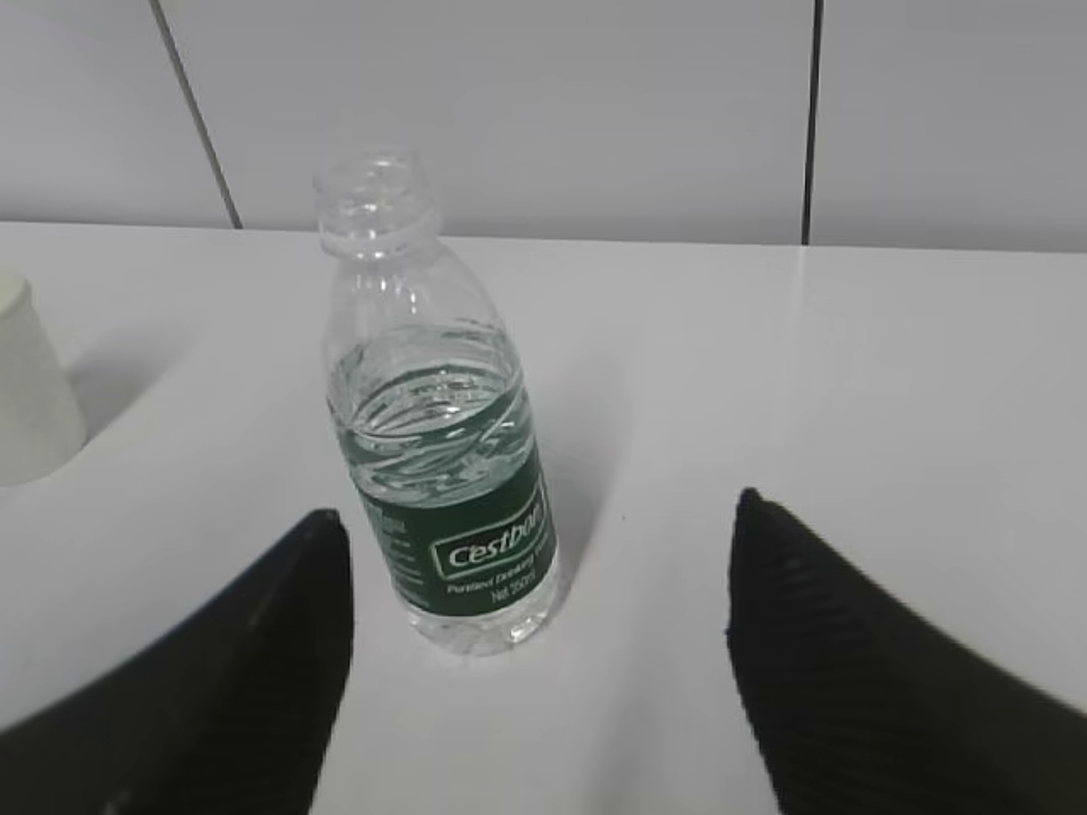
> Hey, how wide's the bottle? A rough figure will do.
To grasp the bottle, the gripper must open about 2 inches.
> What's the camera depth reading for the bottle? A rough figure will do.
The distance between the lens and the bottle is 9 inches.
